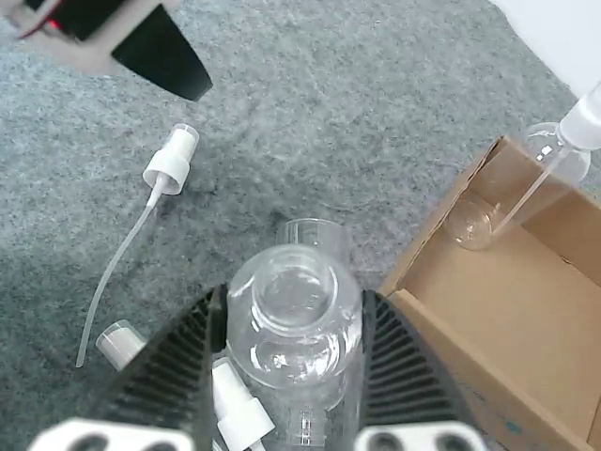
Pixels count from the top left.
[request] Depth reading at the box wall near (451, 349)? [millimeters] Answer in JSON.
[reply] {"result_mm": 216}
[request] dist the box wall near (451, 349) to the surface at (432, 429)? [millimeters] Answer in JSON.
[reply] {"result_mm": 150}
[request] Need depth of the surface at (203, 256) from the camera. [millimeters] Answer in JSON.
[reply] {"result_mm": 241}
[request] How far from the camera would you say the surface at (42, 384) is? [millimeters] Answer in JSON.
[reply] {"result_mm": 197}
[request] closer one? the surface at (432, 429) / the surface at (47, 62)
Answer in JSON.
[reply] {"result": "surface at (432, 429)"}
